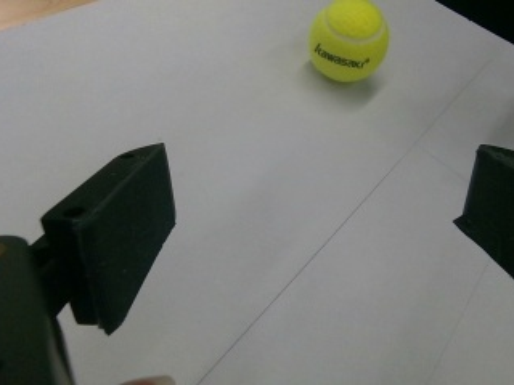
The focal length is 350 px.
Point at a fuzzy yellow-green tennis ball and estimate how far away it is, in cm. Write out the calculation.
Location: (350, 31)
Endpoints: (310, 40), (387, 40)
Size in pixels = 387 - 310 = 77 px
True size ≈ 6.2 cm
Depth = focal length * true size / size in pixels = 350 * 6.2 / 77 = 28.2 cm
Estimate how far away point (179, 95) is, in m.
0.269
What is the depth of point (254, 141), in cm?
25.8
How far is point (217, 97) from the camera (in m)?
0.276
